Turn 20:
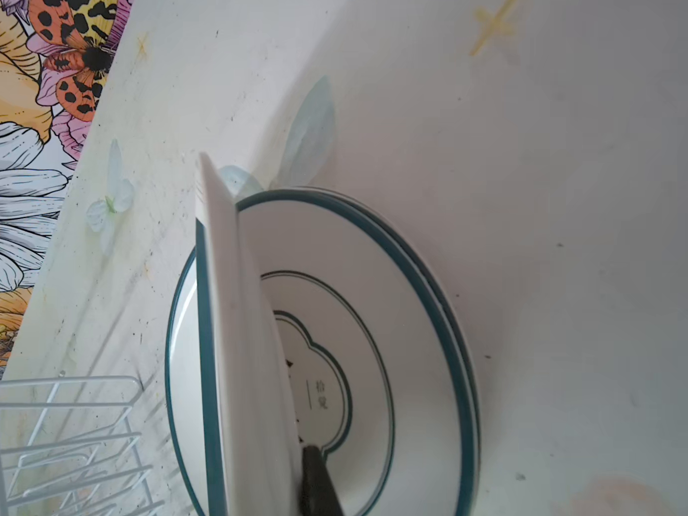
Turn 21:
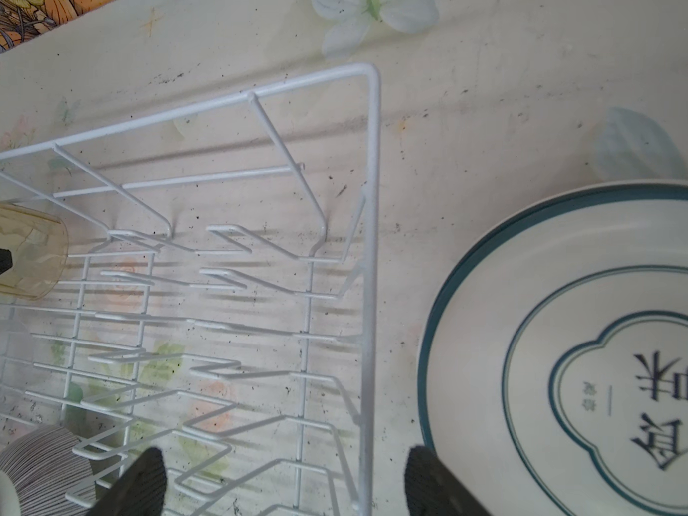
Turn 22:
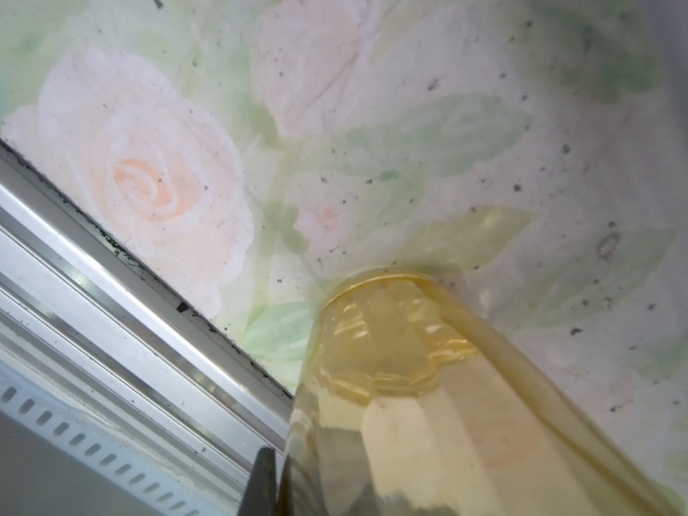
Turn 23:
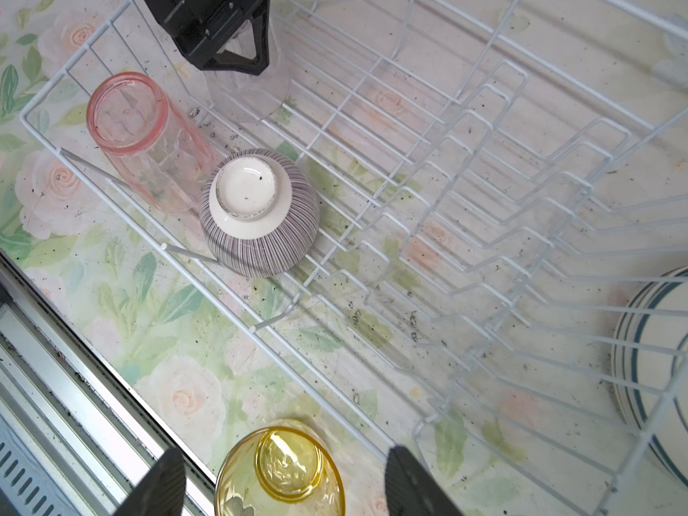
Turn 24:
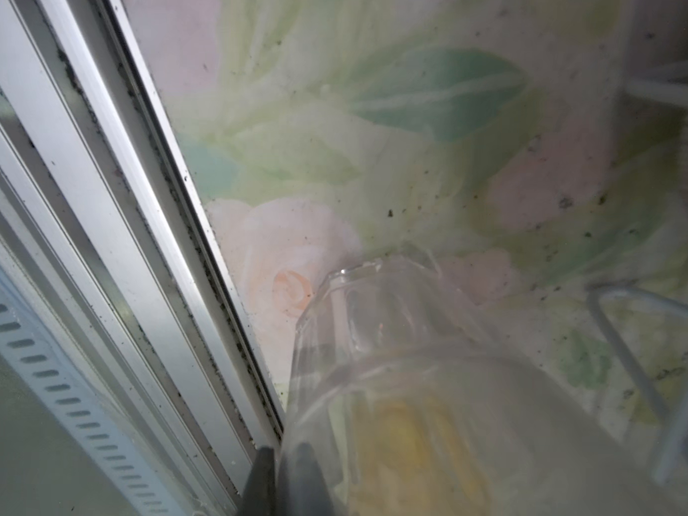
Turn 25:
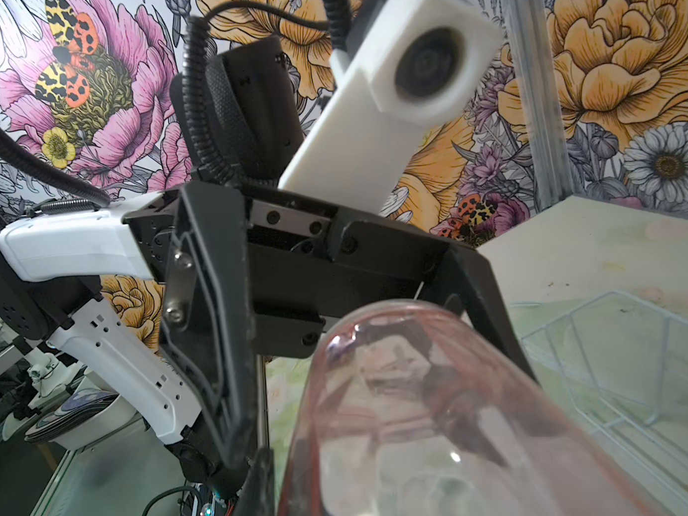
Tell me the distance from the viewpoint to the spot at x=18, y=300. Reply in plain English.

0.275m, roughly.

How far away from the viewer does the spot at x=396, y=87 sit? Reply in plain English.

0.122m, roughly.

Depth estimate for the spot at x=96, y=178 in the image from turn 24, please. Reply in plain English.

Looks like 0.120m.

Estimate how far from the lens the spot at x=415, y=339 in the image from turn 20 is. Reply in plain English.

It's about 0.122m away.

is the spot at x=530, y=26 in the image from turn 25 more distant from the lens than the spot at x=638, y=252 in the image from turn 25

yes

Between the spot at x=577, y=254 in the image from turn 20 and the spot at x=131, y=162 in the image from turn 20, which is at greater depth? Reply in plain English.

It would be the spot at x=131, y=162 in the image from turn 20.

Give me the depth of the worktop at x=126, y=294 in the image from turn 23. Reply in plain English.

Roughly 0.306m from the viewpoint.

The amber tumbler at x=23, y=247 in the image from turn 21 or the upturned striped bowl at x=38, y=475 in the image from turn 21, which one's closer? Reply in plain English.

Pretty sure it's the upturned striped bowl.

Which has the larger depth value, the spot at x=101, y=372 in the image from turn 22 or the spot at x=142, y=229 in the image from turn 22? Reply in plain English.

That's the spot at x=101, y=372 in the image from turn 22.

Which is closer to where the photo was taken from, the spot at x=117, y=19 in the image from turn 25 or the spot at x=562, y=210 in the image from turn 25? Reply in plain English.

The spot at x=117, y=19 in the image from turn 25 is closer.

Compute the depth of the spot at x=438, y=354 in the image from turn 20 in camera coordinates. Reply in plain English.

I'd estimate 0.117m.

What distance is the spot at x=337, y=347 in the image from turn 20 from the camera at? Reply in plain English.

I'd say 0.146m.

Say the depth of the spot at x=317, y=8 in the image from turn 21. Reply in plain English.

0.295m or so.

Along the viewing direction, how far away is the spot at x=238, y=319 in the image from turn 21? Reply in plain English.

0.256m or so.

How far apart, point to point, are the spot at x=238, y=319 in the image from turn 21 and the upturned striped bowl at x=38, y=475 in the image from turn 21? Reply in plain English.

Roughly 0.182m.

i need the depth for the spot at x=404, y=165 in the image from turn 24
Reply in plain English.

Roughly 0.128m.

